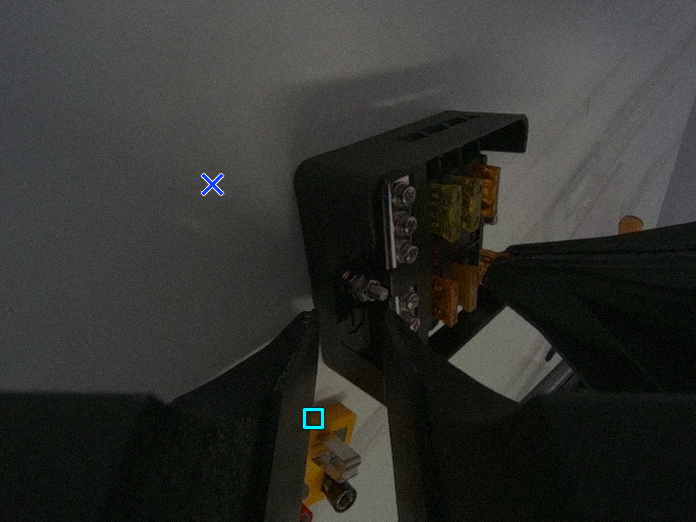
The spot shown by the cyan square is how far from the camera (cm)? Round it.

16 cm

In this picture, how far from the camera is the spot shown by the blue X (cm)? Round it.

11 cm

